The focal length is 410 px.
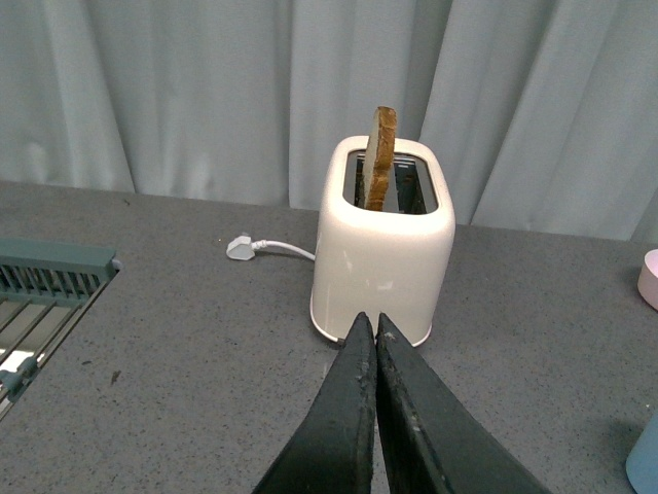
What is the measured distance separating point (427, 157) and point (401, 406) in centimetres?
44.0

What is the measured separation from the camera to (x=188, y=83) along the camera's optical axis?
60.9 centimetres

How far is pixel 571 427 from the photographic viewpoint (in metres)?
0.386

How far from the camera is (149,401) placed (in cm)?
38.2

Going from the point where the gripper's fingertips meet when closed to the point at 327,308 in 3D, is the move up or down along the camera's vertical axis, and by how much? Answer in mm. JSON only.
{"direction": "down", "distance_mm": 37}

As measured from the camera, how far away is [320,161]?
25.68 inches

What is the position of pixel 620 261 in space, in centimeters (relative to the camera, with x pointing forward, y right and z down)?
(62.5, 44.9, 1.4)

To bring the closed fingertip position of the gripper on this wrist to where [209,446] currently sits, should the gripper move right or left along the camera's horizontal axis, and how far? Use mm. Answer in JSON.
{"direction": "left", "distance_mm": 113}

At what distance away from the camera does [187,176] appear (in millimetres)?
702

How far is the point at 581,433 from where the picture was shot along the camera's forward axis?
15.03 inches

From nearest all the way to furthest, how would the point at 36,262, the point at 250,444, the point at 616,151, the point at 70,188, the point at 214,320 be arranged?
the point at 250,444 → the point at 214,320 → the point at 36,262 → the point at 616,151 → the point at 70,188

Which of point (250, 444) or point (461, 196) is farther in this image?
point (461, 196)

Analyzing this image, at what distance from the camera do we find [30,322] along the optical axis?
0.517 meters

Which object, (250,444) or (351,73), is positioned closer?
(250,444)

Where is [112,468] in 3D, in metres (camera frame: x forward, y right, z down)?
(0.332, -0.176, 0.176)

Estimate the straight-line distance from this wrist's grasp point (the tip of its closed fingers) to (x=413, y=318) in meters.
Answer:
0.323

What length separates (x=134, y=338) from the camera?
0.446 metres

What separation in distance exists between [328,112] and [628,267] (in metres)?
0.509

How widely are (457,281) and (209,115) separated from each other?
44.4 cm

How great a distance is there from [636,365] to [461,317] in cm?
19.4

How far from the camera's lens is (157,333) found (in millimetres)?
452

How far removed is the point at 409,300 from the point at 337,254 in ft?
0.274

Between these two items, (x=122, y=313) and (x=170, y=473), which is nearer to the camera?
(x=170, y=473)

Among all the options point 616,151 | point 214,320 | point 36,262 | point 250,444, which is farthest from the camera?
point 616,151

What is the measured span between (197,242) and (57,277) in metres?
0.192

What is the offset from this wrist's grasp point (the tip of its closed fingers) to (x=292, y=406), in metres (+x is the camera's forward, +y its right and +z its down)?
(0.286, -0.044, 0.126)

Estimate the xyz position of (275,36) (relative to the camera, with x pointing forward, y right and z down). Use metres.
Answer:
(0.564, -0.074, -0.299)
